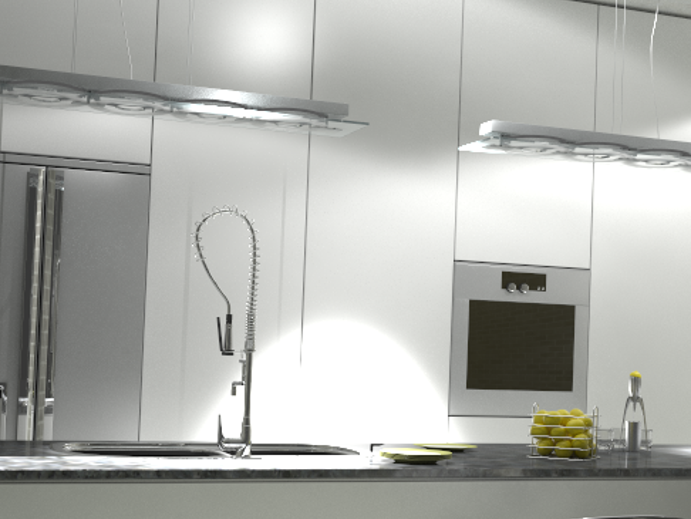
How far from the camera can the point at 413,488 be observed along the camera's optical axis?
3525 mm

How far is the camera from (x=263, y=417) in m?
5.35

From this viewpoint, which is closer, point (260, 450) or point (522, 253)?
point (260, 450)

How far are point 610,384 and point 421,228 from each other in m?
1.20

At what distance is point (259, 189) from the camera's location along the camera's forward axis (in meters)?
5.40

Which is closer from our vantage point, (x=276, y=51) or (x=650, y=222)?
(x=276, y=51)

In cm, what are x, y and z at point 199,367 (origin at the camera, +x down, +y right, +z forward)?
(45, -60, 527)

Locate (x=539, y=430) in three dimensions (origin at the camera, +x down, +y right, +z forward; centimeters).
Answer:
(55, 62, 401)

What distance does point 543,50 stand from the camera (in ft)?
19.3

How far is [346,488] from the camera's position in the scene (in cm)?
346

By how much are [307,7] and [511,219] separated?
1.32 metres

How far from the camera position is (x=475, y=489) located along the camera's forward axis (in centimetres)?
358

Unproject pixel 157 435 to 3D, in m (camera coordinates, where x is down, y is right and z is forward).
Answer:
(0.72, -0.77, 5.20)

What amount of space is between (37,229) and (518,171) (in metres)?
2.16

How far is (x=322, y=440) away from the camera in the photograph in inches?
214

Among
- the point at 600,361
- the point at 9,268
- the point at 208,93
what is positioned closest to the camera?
the point at 208,93

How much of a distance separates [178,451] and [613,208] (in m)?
2.72

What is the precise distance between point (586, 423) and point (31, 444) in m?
1.74

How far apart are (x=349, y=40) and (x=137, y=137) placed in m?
1.03

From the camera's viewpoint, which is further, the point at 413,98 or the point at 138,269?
the point at 413,98

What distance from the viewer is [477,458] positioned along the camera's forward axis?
3915mm

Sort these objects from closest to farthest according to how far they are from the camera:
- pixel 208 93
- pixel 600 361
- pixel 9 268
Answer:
pixel 208 93, pixel 9 268, pixel 600 361

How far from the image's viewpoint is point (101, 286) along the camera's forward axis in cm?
513
